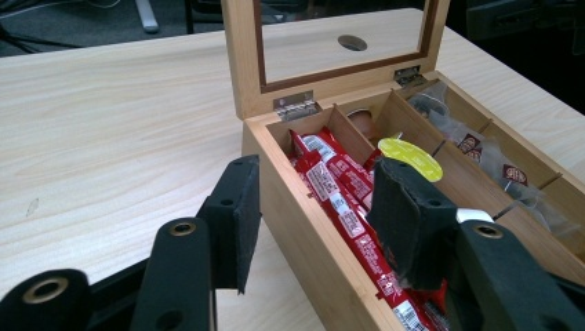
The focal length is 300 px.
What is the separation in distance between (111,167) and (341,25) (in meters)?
0.238

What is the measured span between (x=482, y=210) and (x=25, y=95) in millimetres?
443

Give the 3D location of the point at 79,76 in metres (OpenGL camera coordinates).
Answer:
(-0.239, 0.100, -0.333)

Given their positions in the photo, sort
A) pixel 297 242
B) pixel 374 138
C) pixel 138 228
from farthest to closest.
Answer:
pixel 374 138 → pixel 138 228 → pixel 297 242

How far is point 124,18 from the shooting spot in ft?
5.069

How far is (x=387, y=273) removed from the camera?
0.565 ft

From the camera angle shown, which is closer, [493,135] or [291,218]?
[291,218]

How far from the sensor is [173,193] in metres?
0.260

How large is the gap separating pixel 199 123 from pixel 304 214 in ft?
0.611

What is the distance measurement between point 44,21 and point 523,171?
1935 mm

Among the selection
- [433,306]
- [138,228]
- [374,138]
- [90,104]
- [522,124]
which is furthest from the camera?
[522,124]

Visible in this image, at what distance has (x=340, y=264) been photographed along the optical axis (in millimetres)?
167

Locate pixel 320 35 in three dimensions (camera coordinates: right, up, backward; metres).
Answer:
(0.023, 0.108, -0.247)

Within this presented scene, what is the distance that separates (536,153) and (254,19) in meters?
0.260

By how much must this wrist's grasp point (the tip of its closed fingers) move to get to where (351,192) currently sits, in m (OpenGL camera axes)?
(0.032, -0.012, -0.100)

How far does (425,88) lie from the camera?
31.0cm

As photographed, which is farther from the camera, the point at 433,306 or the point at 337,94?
the point at 337,94

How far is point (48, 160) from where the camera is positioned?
0.853ft

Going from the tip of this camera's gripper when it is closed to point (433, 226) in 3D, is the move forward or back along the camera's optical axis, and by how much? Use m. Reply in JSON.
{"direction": "back", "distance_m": 0.040}

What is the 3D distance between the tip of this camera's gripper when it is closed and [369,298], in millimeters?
82

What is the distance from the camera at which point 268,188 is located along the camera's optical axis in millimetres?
225

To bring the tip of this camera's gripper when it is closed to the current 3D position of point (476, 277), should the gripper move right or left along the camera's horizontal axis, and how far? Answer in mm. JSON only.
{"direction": "right", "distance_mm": 27}

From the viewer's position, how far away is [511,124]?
412 millimetres

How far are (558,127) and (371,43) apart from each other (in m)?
0.346

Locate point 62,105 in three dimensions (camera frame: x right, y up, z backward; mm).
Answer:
(-234, 61, -302)

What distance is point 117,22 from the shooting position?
1.512 metres
